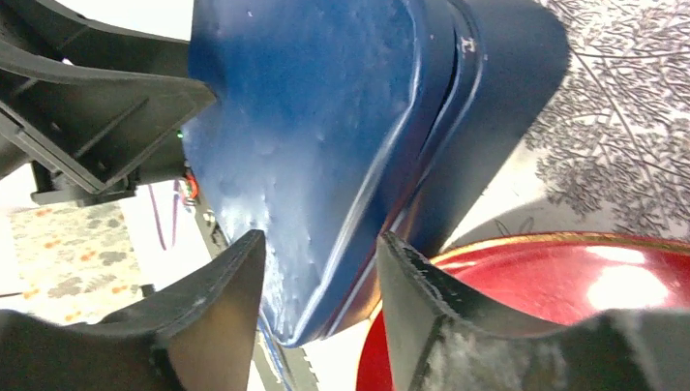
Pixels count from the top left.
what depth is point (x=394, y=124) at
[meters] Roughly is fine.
0.12
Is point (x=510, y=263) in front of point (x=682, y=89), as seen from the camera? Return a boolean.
False
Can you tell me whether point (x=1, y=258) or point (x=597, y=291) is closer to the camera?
point (x=597, y=291)
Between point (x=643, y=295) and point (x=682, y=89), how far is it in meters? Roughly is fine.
0.07
